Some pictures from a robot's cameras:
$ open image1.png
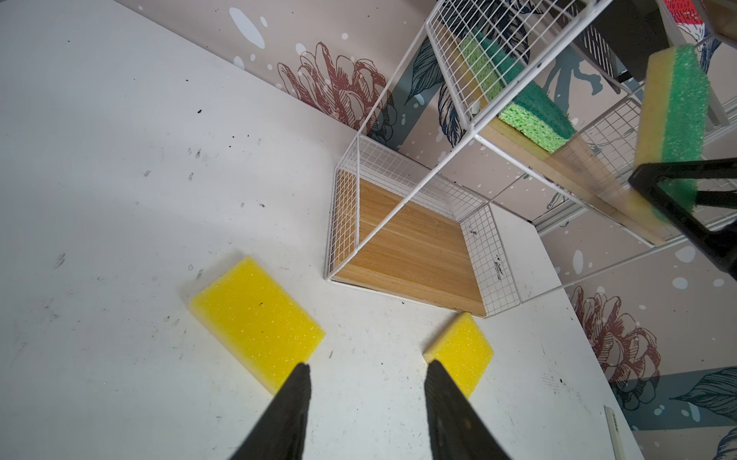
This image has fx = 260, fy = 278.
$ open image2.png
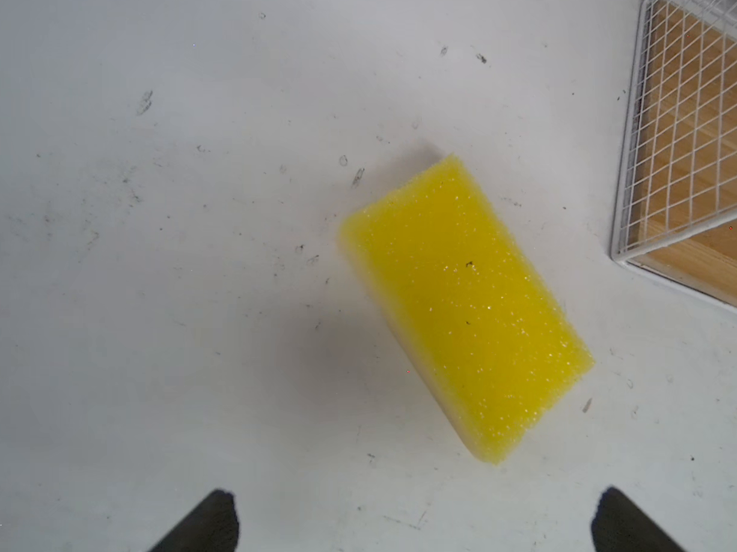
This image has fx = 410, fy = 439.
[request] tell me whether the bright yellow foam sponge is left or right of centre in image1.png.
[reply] left
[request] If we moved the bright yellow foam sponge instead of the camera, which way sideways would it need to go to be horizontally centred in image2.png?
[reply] left
